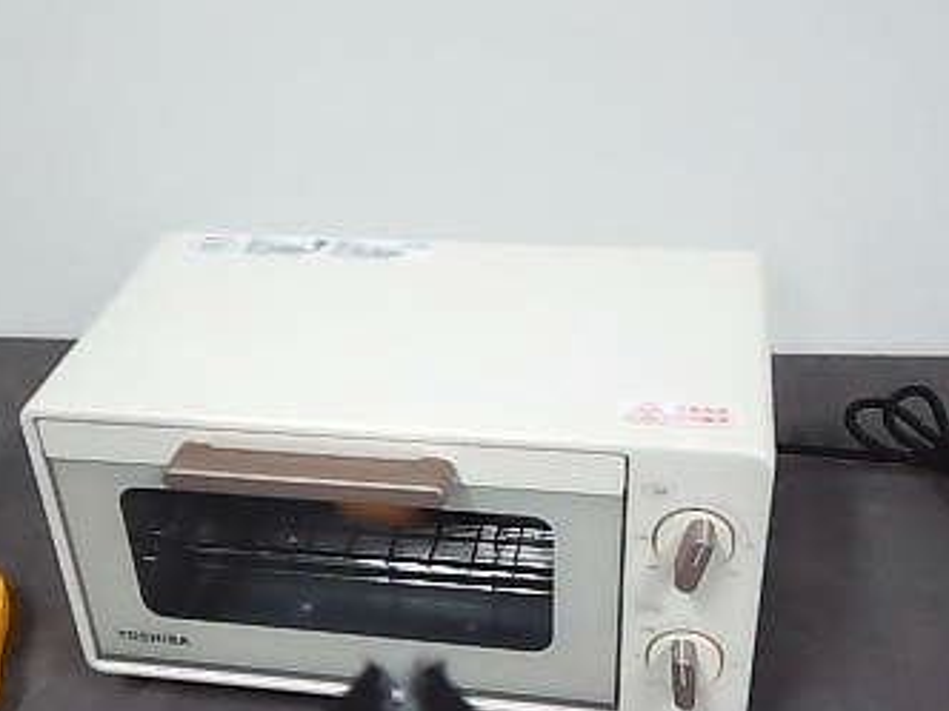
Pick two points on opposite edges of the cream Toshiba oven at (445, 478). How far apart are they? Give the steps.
True span ≈ 35.2 cm
Edge pixels: (33, 458), (769, 495)
Apparent span = √((769 − 33)² + (495 − 458)²) = 737 px
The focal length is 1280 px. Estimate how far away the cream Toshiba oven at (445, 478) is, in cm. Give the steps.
Depth = focal length × true span / apparent span = 1280 × 35.2 / 737 = 61.1 cm
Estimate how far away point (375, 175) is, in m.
0.988
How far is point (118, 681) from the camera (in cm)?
74.2
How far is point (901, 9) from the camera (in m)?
0.875
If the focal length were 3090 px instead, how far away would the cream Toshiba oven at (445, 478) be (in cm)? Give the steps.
Depth = focal length × true span / apparent span = 3090 × 35.2 / 737 = 147.6 cm
